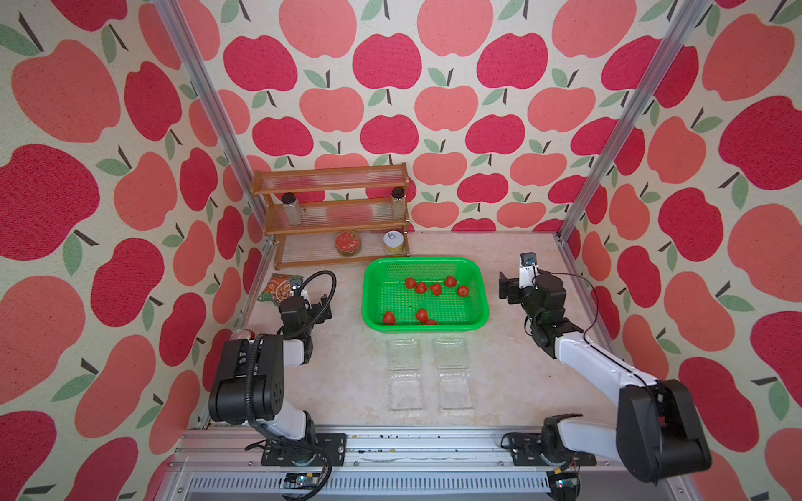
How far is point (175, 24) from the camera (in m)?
0.713
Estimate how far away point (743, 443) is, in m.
0.601
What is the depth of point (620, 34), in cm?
77.0
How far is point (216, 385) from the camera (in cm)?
46.4
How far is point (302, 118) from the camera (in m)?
0.924
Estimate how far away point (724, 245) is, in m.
0.640
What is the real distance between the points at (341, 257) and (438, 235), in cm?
39.5
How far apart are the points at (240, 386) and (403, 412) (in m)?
0.480
